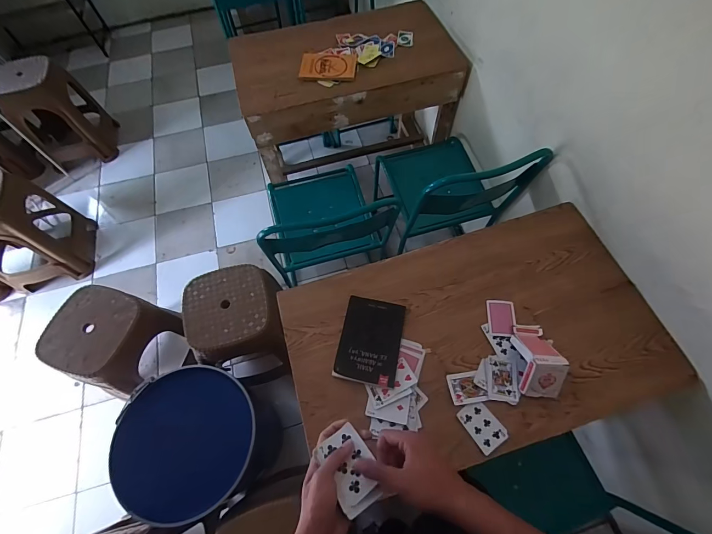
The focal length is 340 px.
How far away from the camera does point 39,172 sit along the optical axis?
1.985m

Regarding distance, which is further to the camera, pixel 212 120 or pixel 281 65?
pixel 212 120

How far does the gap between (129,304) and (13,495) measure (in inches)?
37.29

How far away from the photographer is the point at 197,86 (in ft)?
7.075

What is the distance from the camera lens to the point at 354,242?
115.5 cm

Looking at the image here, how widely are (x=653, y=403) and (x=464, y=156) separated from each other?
0.960 metres

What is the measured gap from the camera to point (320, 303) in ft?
2.763

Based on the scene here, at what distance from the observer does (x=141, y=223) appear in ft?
5.840

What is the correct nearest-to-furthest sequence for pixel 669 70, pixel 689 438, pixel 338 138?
pixel 669 70 → pixel 689 438 → pixel 338 138

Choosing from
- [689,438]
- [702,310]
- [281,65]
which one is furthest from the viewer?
[281,65]

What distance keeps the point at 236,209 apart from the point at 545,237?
143.6 centimetres

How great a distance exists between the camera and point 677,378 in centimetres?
74.3

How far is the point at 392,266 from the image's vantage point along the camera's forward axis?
86.0cm

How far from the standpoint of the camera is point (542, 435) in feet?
2.226

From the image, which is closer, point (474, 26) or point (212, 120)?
point (474, 26)

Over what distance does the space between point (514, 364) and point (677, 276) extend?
1.267ft

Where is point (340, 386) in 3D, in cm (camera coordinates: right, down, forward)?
(-3.2, 25.3, 72.2)

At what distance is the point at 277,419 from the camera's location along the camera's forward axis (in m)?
1.236

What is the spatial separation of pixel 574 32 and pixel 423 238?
3.011ft

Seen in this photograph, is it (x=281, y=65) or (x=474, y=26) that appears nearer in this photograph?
(x=474, y=26)

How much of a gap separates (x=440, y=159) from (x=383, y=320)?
2.732 ft

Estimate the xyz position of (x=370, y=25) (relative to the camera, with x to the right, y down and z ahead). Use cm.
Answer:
(5.5, -92.2, 130.0)

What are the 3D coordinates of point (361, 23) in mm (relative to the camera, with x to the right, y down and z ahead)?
(20, -933, 1307)
